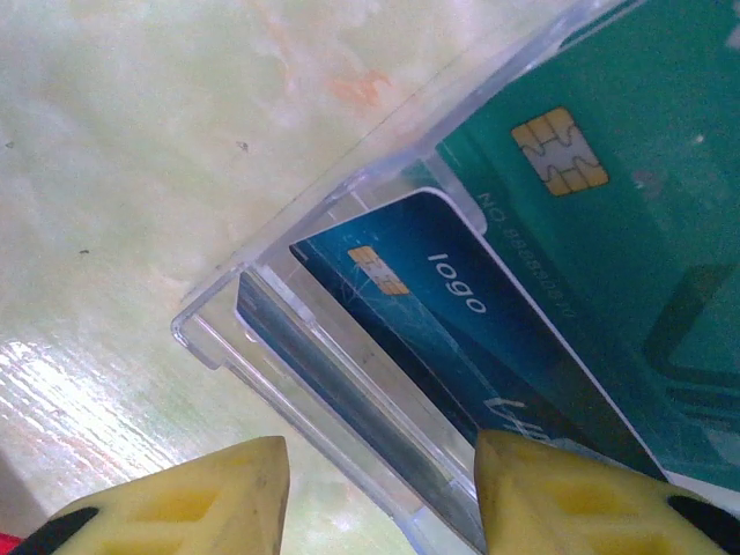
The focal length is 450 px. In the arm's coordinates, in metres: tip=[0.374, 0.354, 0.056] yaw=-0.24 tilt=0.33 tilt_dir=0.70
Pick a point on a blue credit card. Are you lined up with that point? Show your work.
Blue credit card: pixel (439, 312)
Where the gripper would land: (351, 379)
Gap right in the picture ≈ 0.006 m
Gap up in the picture ≈ 0.033 m
Picture right, in the arm's axes = (cos(yaw), sin(yaw)) = (cos(-0.24), sin(-0.24)) = (0.971, -0.238)
Picture up, in the arm's axes = (-sin(yaw), cos(yaw)) = (0.238, 0.971)
Move = gap right · picture right + gap up · picture up = 0.006 · (0.971, -0.238) + 0.033 · (0.238, 0.971) = (0.014, 0.031) m
New position = tip + move = (0.374, 0.354) + (0.014, 0.031) = (0.388, 0.385) m
Length of the move = √(0.014² + 0.031²) = 0.034 m
Lined up (within 0.02 m)? 0.034 ≥ 0.02, so no
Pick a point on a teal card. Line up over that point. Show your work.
Teal card: pixel (601, 174)
Where the gripper would land: (351, 379)
Gap right in the picture ≈ 0.020 m
Gap up in the picture ≈ 0.053 m
Picture right, in the arm's axes = (cos(yaw), sin(yaw)) = (cos(-0.24), sin(-0.24)) = (0.971, -0.238)
Picture up, in the arm's axes = (-sin(yaw), cos(yaw)) = (0.238, 0.971)
Move = gap right · picture right + gap up · picture up = 0.020 · (0.971, -0.238) + 0.053 · (0.238, 0.971) = (0.032, 0.047) m
New position = tip + move = (0.374, 0.354) + (0.032, 0.047) = (0.406, 0.401) m
Length of the move = √(0.032² + 0.047²) = 0.057 m
Lined up already (within 0.02 m)? 0.057 ≥ 0.02, so no
